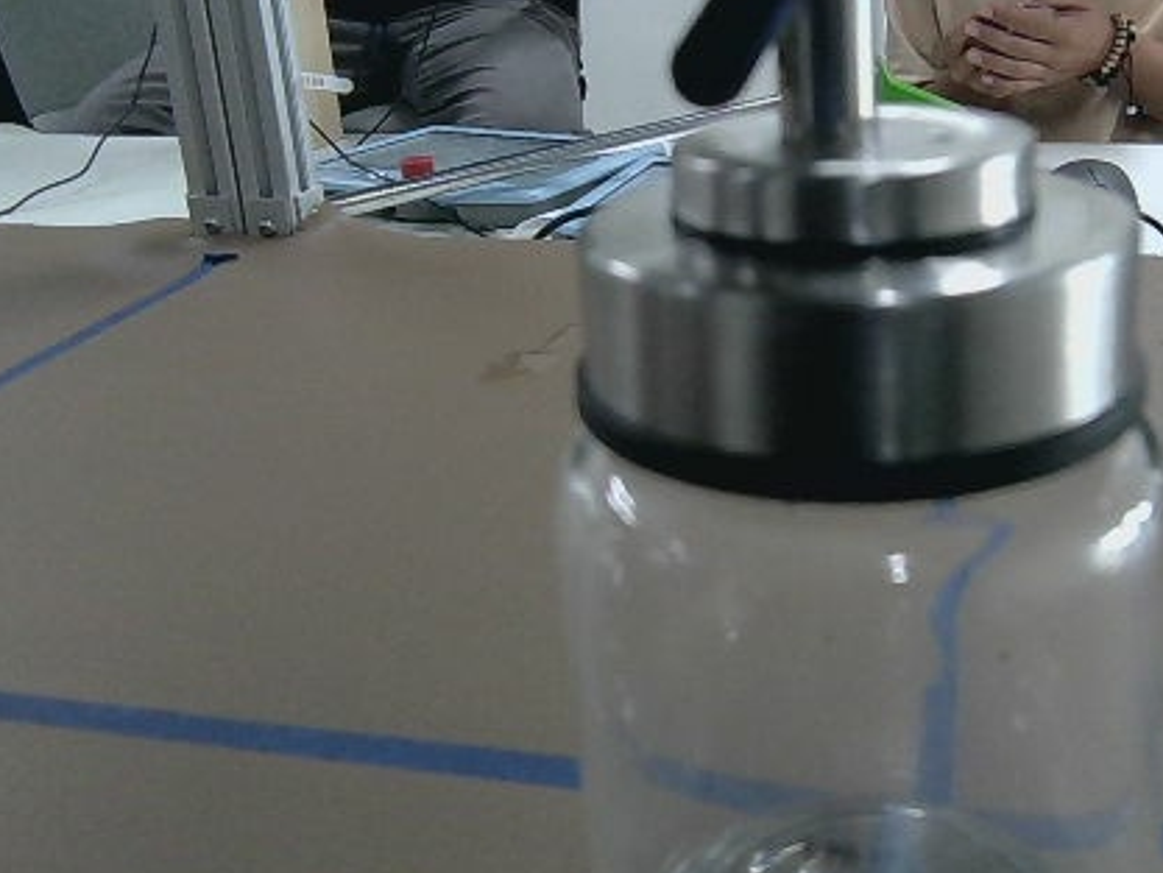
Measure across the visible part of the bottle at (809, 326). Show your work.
Real size ≈ 4.6 cm
Endpoints: (587, 326), (1130, 326)
Size in the image = 1130 - 587 = 543 px
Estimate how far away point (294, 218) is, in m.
0.690
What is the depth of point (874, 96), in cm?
11.3
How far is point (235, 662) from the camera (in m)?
0.338
